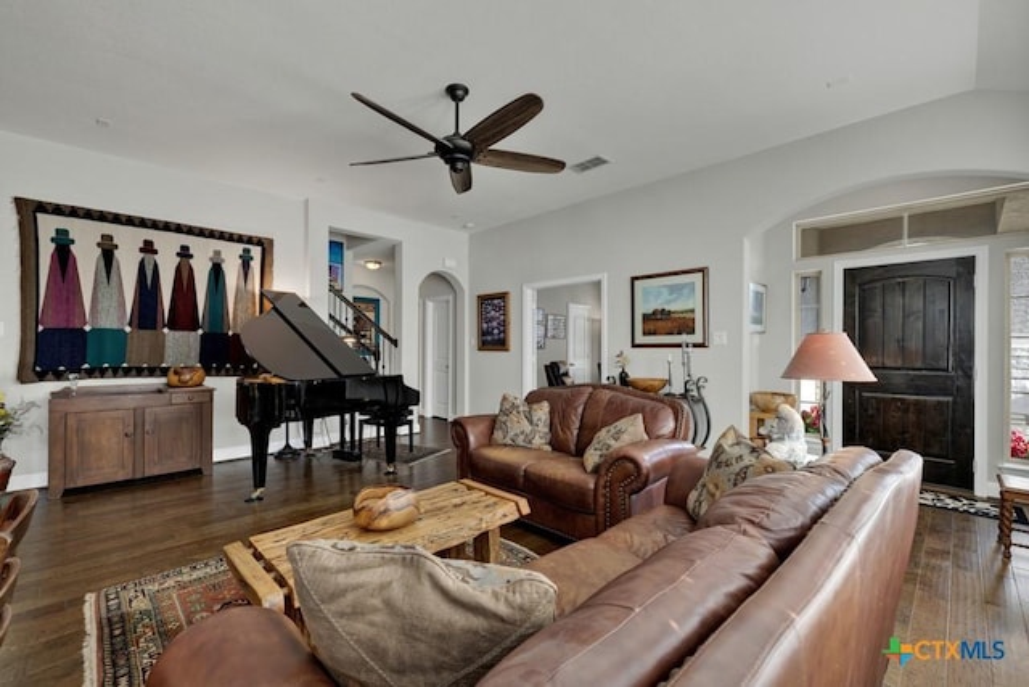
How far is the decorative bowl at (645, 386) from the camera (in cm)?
443.4
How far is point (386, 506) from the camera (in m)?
1.879
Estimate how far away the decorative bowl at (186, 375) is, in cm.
433.2
